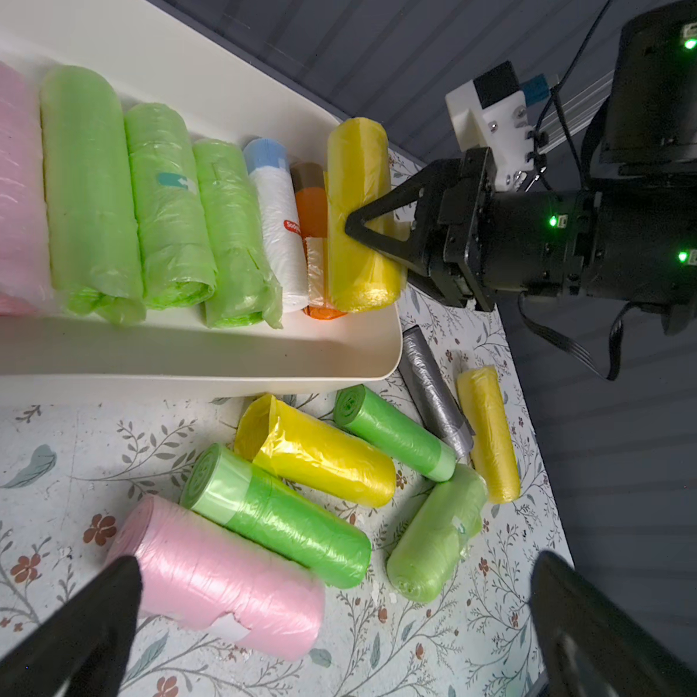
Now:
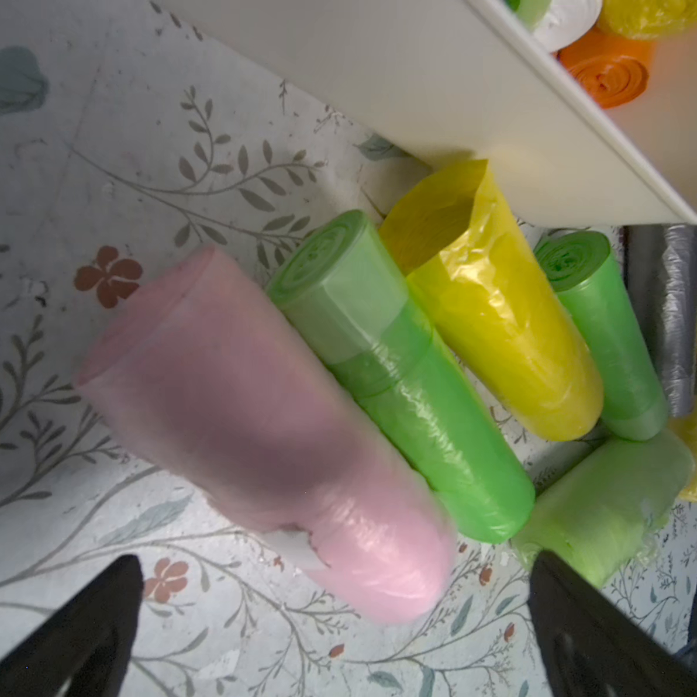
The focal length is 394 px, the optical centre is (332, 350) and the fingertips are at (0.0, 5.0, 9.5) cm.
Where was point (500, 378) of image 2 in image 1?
[327, 487]
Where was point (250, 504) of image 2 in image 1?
[199, 613]
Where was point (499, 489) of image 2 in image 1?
[342, 550]
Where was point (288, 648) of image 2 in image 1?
out of view
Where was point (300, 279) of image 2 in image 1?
[197, 489]
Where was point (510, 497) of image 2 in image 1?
[353, 552]
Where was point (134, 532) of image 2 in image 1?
[140, 667]
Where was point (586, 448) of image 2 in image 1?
[423, 497]
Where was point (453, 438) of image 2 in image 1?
[302, 533]
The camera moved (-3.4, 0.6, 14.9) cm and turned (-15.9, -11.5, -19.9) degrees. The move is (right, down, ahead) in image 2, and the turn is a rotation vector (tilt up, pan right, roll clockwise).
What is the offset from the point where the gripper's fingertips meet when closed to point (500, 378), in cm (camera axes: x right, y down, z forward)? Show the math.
In image 1: (327, 487)
Lens distortion: small
With the camera's turn undone = (327, 487) rotated by (15.9, 11.5, 19.9) degrees = (378, 379)
Parallax in x = 378 − 500 = -122 px
Pixels from centre = 378 − 332 = 46 px
Depth = (focal length × move right − pixels from centre × move ahead) / parallax = (394 × (-3.4) − 46 × 14.9) / (-122) = (-1339.6 − 685.4) / (-122) = -2025 / (-122) = 16.6 cm
Right of the camera = (x − centre x) × depth / focal length = (500 − 332) × 16.6 / 394 = 7.1 cm
Down from the camera = (y − centre y) × depth / focal length = (378 − 350) × 16.6 / 394 = 1.2 cm
Offset = (right, down, depth) − fingertips = (7.1, 1.2, 16.6) − (0.0, 5.0, 9.5) = (7.1, -3.8, 7.1) cm
Would closing now pinch that exact spot? no
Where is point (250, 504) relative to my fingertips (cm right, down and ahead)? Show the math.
In image 1: (199, 613)
Lens distortion: small, but non-square pixels can throw off triangulation
Depth ≈ 9.9 cm
Right of the camera ≈ -2.1 cm
Down from the camera ≈ 3.6 cm
Offset = (right, down, depth) − fingertips = (-2.1, 3.6, 9.9) − (0.0, 5.0, 9.5) = (-2.1, -1.4, 0.4) cm
Would closing now pinch that exact spot? maybe
